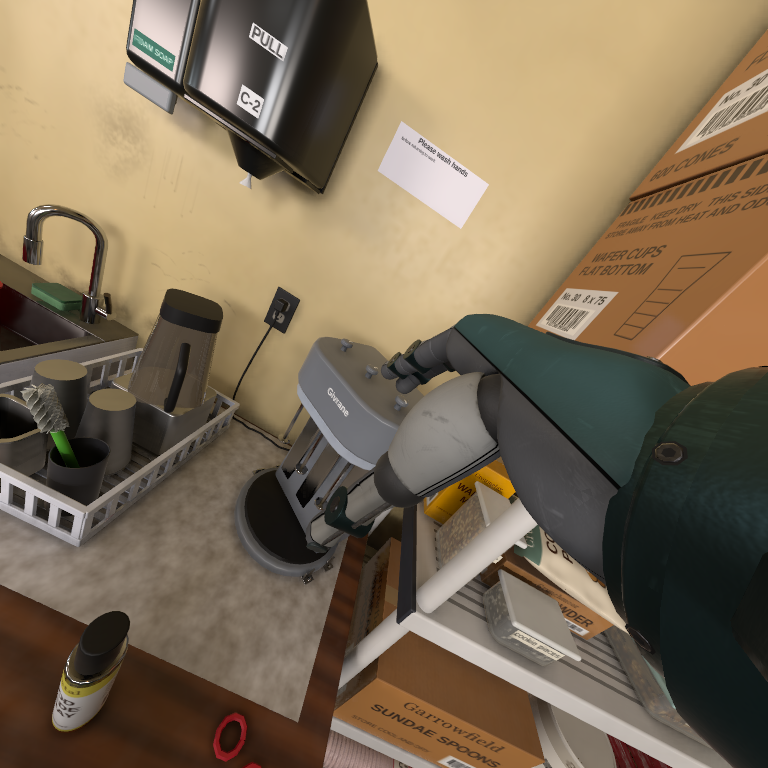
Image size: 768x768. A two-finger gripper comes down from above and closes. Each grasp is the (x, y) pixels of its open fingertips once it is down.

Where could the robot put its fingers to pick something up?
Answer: [[209, 732], [250, 739]]

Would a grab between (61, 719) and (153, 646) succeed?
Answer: No

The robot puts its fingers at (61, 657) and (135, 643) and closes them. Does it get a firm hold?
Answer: Yes

